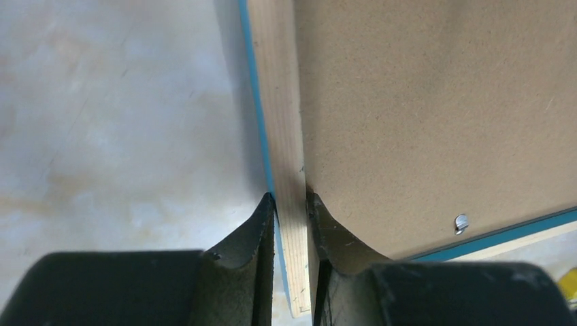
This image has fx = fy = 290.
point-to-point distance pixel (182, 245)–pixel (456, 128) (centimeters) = 16
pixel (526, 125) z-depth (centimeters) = 18
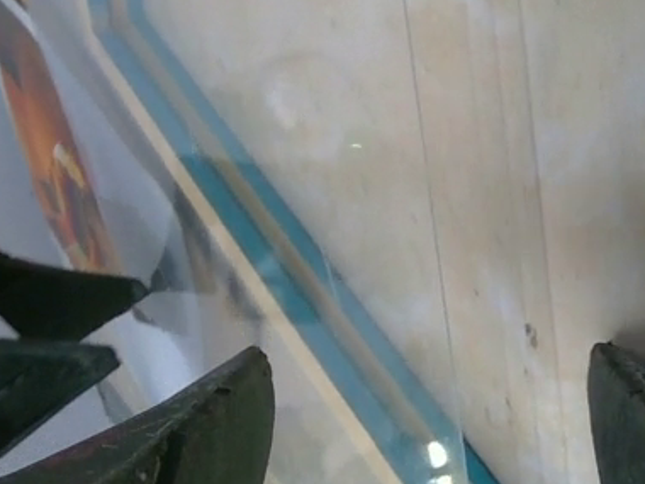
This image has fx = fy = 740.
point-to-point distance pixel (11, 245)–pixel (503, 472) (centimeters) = 77
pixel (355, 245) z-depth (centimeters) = 22
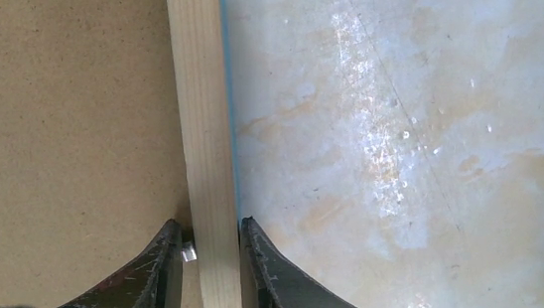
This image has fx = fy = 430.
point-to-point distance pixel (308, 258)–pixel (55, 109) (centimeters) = 11
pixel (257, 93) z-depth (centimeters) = 15
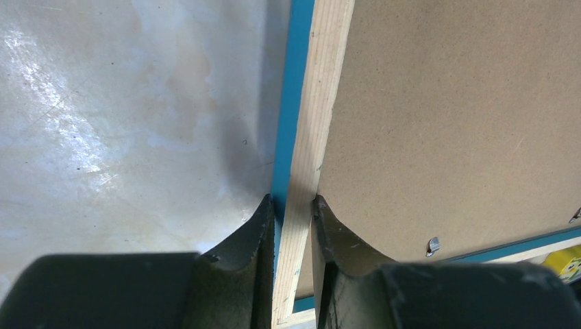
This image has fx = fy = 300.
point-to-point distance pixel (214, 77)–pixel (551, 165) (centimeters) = 24
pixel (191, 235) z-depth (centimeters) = 15
